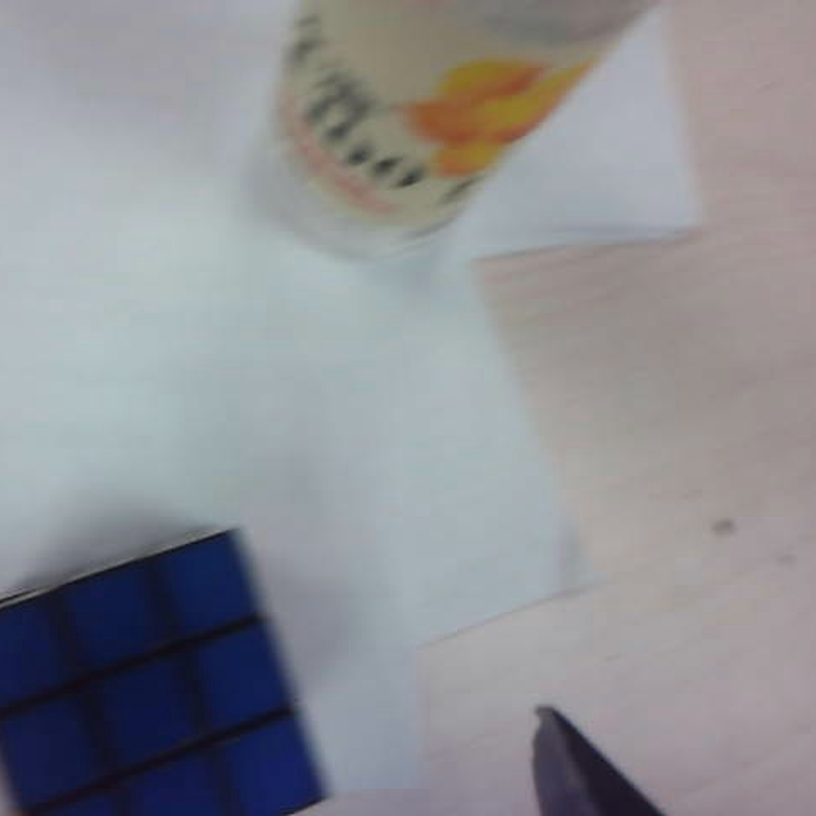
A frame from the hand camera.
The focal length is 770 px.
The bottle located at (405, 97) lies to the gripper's right.
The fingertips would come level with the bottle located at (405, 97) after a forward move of 9.8 centimeters.
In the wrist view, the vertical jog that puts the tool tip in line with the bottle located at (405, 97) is 5.9 centimeters up.
